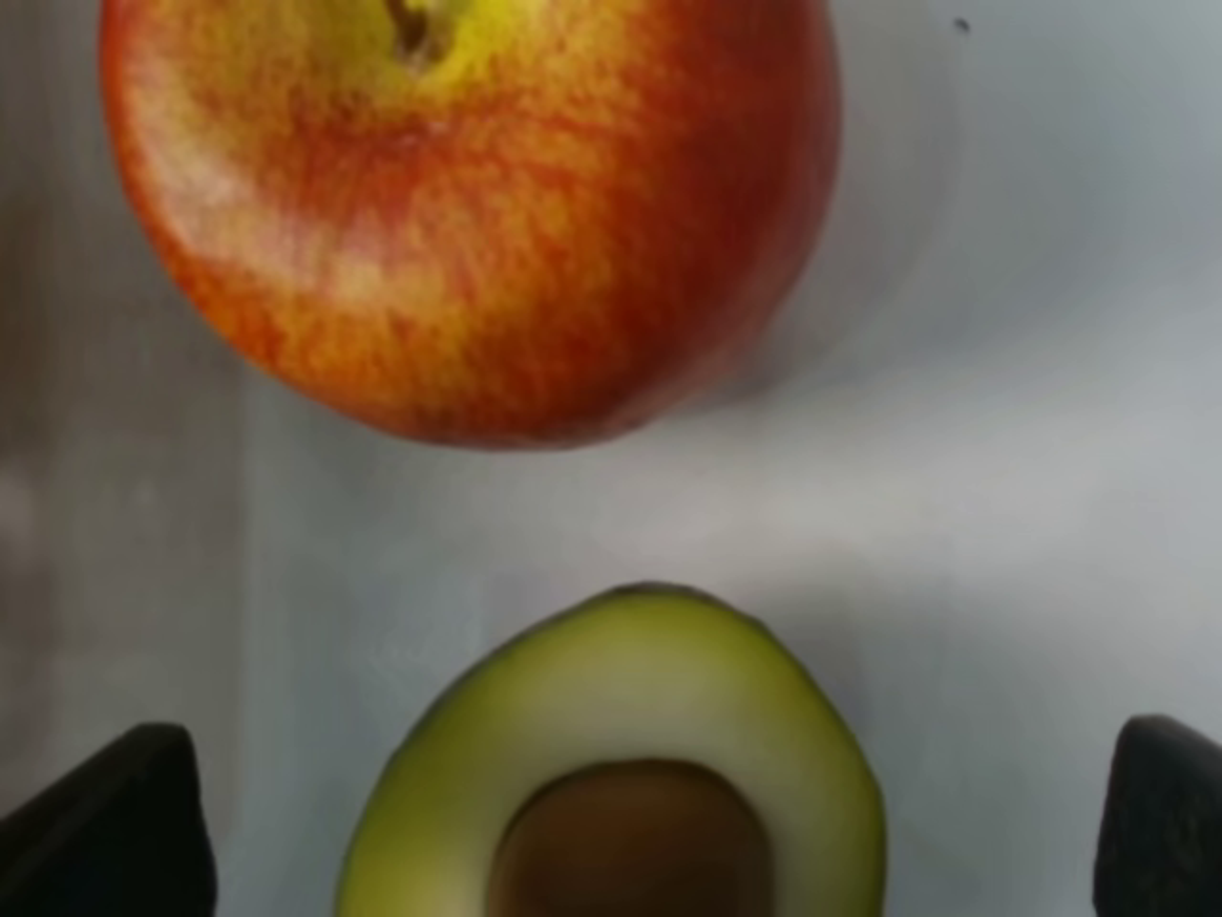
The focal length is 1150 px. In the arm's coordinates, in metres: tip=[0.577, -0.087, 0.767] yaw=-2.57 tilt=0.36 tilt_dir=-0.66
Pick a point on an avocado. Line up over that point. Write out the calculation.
Avocado: pixel (621, 767)
Spot straight below the gripper: (659, 734)
Offset right in the picture ≈ -0.005 m
Offset up in the picture ≈ -0.004 m
Picture right, in the arm's axes = (cos(yaw), sin(yaw)) = (cos(-2.57), sin(-2.57)) = (-0.841, -0.541)
Picture up, in the arm's axes = (-sin(yaw), cos(yaw)) = (0.541, -0.841)
Move = offset right × picture right + offset up × picture up = -0.005 × (-0.841, -0.541) + (-0.004) × (0.541, -0.841) = (0.002, 0.006) m
Goal = tip + move = (0.577, -0.087) + (0.002, 0.006) = (0.579, -0.081) m
Length of the move = √(0.002² + 0.006²) = 0.006 m
Lined up to begin with (within 0.02 m)? 0.006 < 0.02, so yes
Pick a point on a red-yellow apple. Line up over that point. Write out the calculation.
Red-yellow apple: pixel (468, 213)
Spot straight below the gripper: (659, 734)
Offset right in the picture ≈ -0.015 m
Offset up in the picture ≈ 0.054 m
Picture right, in the arm's axes = (cos(yaw), sin(yaw)) = (cos(-2.57), sin(-2.57)) = (-0.841, -0.541)
Picture up, in the arm's axes = (-sin(yaw), cos(yaw)) = (0.541, -0.841)
Move = offset right × picture right + offset up × picture up = -0.015 × (-0.841, -0.541) + 0.054 × (0.541, -0.841) = (0.042, -0.037) m
Goal = tip + move = (0.577, -0.087) + (0.042, -0.037) = (0.619, -0.124) m
Length of the move = √(0.042² + (-0.037)²) = 0.056 m
Lined up to begin with (within 0.02 m)? 0.056 ≥ 0.02, so no
